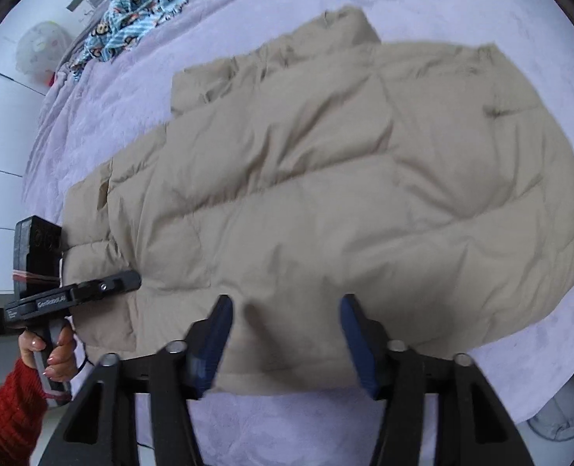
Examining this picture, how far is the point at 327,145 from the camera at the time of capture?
0.470 ft

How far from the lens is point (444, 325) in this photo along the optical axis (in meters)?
0.117

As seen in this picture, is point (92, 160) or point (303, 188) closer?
point (303, 188)

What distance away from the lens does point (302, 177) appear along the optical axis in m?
0.148

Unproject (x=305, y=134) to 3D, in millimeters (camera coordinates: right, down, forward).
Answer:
(12, -64, 146)

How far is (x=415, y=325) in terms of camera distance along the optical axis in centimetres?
12.2

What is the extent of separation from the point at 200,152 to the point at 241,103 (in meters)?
0.051

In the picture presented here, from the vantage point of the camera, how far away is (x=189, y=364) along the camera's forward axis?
65mm

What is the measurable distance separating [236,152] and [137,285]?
0.152 metres

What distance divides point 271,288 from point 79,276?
24.4 cm

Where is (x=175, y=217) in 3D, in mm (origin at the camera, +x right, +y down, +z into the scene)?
(-82, -11, 162)

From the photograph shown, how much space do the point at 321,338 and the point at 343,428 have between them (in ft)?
0.325

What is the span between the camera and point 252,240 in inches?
5.77

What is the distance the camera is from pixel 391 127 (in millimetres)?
134

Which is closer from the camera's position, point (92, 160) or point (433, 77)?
point (433, 77)

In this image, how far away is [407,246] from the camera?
0.128m

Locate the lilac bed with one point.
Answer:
(526, 372)

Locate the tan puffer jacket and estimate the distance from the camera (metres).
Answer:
(331, 191), 0.142 metres

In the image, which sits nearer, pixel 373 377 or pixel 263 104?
pixel 373 377
